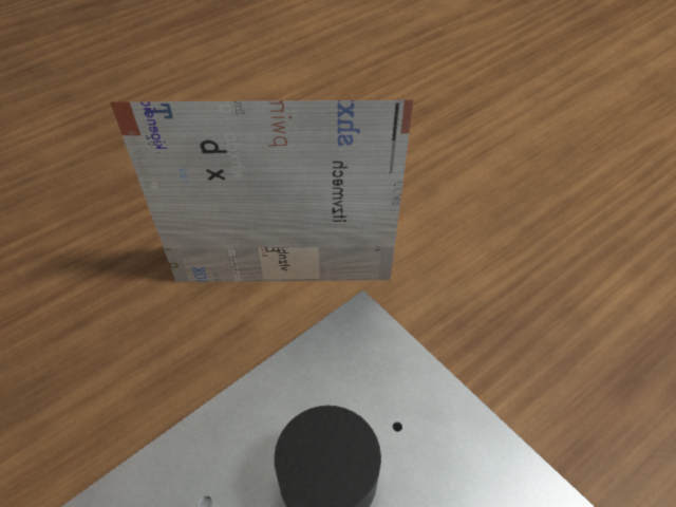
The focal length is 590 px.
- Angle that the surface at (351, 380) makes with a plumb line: 90°
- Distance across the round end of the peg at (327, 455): 4.5 centimetres
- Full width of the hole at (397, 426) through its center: 0.5 centimetres
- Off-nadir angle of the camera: 38°
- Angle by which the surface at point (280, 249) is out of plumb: 0°
